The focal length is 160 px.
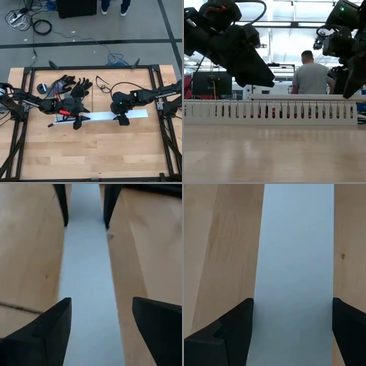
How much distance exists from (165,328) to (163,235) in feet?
1.036

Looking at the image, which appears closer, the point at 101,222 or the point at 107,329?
the point at 107,329

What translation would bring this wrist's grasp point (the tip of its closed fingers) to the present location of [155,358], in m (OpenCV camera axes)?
(0.023, 0.021, -0.030)

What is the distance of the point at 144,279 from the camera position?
0.252m

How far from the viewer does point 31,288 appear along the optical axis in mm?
210

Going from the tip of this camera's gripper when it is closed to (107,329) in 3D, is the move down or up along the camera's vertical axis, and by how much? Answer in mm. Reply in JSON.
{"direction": "down", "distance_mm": 22}

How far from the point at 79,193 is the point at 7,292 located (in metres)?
0.186

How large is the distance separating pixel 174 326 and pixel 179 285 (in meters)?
0.216

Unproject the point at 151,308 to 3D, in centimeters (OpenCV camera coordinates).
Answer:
(3.1, 1.7, 8.4)

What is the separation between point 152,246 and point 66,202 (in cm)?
18.6

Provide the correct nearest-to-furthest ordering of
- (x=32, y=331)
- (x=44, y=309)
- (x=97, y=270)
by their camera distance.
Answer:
1. (x=32, y=331)
2. (x=97, y=270)
3. (x=44, y=309)

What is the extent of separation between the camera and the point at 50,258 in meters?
0.248

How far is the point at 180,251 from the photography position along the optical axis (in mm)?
316

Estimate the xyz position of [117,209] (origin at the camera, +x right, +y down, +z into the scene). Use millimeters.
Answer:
(61, -151, 382)

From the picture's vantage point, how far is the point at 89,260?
0.172 metres

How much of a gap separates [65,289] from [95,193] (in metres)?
0.190

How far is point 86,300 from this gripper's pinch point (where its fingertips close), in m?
0.035

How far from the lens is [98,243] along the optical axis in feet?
0.625

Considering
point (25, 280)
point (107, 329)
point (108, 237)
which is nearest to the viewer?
point (107, 329)

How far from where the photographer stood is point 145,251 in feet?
0.979

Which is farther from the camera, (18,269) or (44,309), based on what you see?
(18,269)

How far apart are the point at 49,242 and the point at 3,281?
0.320 ft

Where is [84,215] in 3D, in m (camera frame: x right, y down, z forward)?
(-0.010, -0.083, 0.226)

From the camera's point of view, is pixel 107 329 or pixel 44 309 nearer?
pixel 107 329

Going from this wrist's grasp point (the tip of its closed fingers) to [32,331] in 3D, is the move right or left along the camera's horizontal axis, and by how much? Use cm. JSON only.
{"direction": "left", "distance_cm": 3.1}

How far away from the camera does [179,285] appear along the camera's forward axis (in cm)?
25.6

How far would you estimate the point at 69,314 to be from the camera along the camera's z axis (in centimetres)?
9.0
